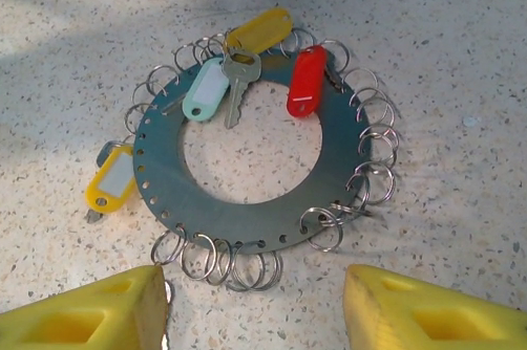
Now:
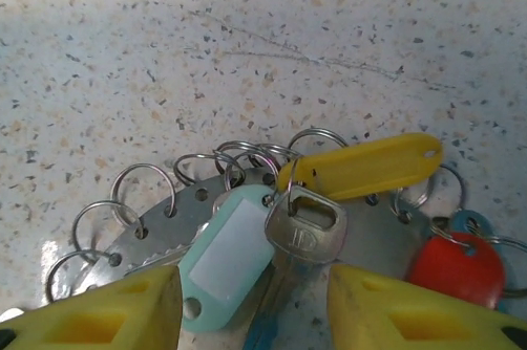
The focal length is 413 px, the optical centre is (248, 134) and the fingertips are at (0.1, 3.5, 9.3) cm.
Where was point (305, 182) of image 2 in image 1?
[235, 46]
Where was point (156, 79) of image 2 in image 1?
[156, 38]
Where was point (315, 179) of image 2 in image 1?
[239, 44]
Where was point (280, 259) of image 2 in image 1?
[233, 83]
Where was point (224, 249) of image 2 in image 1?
[206, 85]
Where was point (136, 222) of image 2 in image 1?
[161, 90]
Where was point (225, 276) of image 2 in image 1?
[208, 95]
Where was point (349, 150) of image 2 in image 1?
[248, 23]
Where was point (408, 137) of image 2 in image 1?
[272, 11]
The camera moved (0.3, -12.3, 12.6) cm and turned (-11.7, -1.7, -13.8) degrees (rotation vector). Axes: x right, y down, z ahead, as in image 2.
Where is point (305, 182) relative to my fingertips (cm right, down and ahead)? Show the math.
Match in image 1: (235, 46)
Lens distortion: small
With the camera's turn undone = (235, 46) rotated by (11.7, 1.7, 13.8) degrees = (280, -46)
Disparity in y = -46 - 182 = -228 px
Pixels from centre = -46 - 134 = -180 px
Depth = (focal length * move down - pixels from centre * move ahead) / disparity = (413 * (-12.3) - (-180) * 12.6) / (-228) = (-5079.9 - (-2268)) / (-228) = -2811.9 / (-228) = 12.3 cm
Right of the camera = (x - centre x) * depth / focal length = (305 - 248) * 12.3 / 413 = 1.7 cm
Down from the camera = (y - centre y) * depth / focal length = (182 - 134) * 12.3 / 413 = 1.4 cm
From the fingertips = (right, down, depth) - fingertips = (1.7, 1.4, 12.3) - (0.1, 3.5, 9.3) = (1.6, -2.1, 3.0) cm
Would the fingertips close on that exact spot? no
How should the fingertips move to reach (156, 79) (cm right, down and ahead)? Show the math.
Match in image 1: (156, 38)
Lens distortion: small
With the camera's turn undone = (156, 38) rotated by (11.7, 1.7, 13.8) degrees = (200, -75)
Disparity in y = -75 - 79 = -154 px
Pixels from centre = -75 - 134 = -209 px
Depth = (focal length * move down - pixels from centre * move ahead) / disparity = (413 * (-12.3) - (-209) * 12.6) / (-154) = (-5079.9 - (-2633.4)) / (-154) = -2446.5 / (-154) = 15.9 cm
Right of the camera = (x - centre x) * depth / focal length = (156 - 248) * 15.9 / 413 = -3.5 cm
Down from the camera = (y - centre y) * depth / focal length = (79 - 134) * 15.9 / 413 = -2.1 cm
From the fingertips = (right, down, depth) - fingertips = (-3.5, -2.1, 15.9) - (0.1, 3.5, 9.3) = (-3.6, -5.6, 6.6) cm
Would the fingertips close on that exact spot? no
